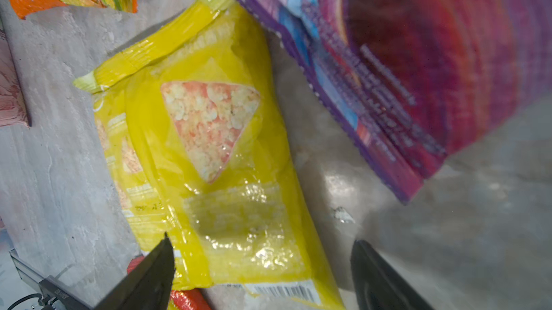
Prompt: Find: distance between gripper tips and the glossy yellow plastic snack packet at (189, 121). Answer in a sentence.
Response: The gap between the jaw tips and the glossy yellow plastic snack packet at (189, 121) is about 60 mm.

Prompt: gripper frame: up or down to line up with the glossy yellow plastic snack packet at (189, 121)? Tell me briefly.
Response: Move the gripper up.

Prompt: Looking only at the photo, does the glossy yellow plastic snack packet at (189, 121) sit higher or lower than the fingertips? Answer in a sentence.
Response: In the photo, the glossy yellow plastic snack packet at (189, 121) appears higher than the fingertips.

